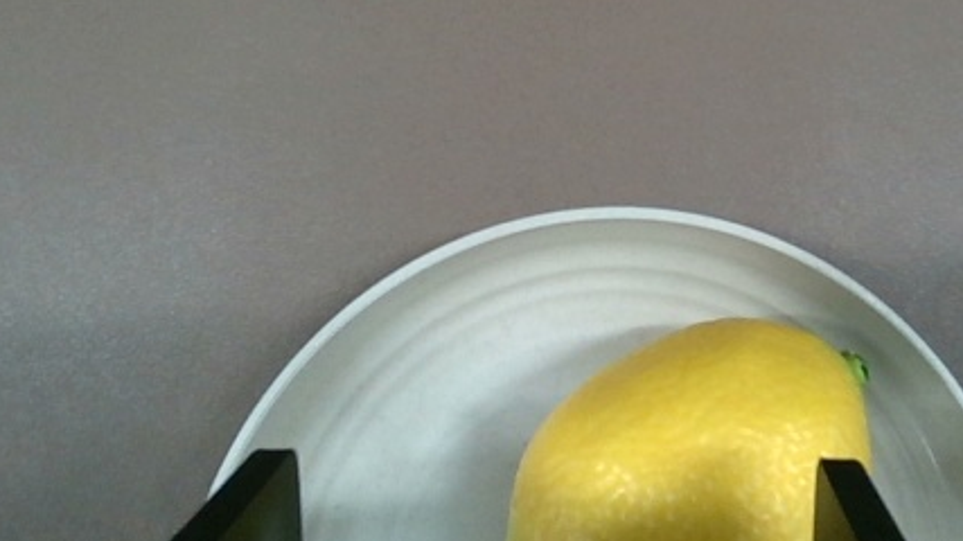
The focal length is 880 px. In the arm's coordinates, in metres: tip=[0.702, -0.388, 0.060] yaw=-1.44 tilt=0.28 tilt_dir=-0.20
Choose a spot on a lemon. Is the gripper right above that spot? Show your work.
Lemon: at (659, 526)
Going straight down, the gripper lands at: (558, 497)
Error right in the image: about 0.018 m
Error up in the image: about -0.004 m
Image right, in the arm's axes = (cos(yaw), sin(yaw)) = (cos(-1.44), sin(-1.44)) = (0.130, -0.991)
Image up, in the arm's axes = (-sin(yaw), cos(yaw)) = (0.991, 0.130)
Move = error right * image right + error up * image up = 0.018 * (0.130, -0.991) + (-0.004) * (0.991, 0.130) = (-0.002, -0.018) m
Target = tip + move = (0.702, -0.388) + (-0.002, -0.018) = (0.700, -0.406) m
Distance to move = sqrt((-0.002)^2 + (-0.018)^2) = 0.018 m
Lined up (within 0.02 m)? 0.018 < 0.02, so yes
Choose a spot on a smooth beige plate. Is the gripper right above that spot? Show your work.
Smooth beige plate: at (413, 402)
Going straight down, the gripper lands at: (558, 497)
Error right in the image: about -0.034 m
Error up in the image: about 0.015 m
Image right, in the arm's axes = (cos(yaw), sin(yaw)) = (cos(-1.44), sin(-1.44)) = (0.130, -0.991)
Image up, in the arm's axes = (-sin(yaw), cos(yaw)) = (0.991, 0.130)
Move = error right * image right + error up * image up = -0.034 * (0.130, -0.991) + 0.015 * (0.991, 0.130) = (0.010, 0.036) m
Target = tip + move = (0.702, -0.388) + (0.010, 0.036) = (0.712, -0.352) m
Distance to move = sqrt(0.010^2 + 0.036^2) = 0.037 m
Lined up (within 0.02 m)? 0.037 >= 0.02, so no
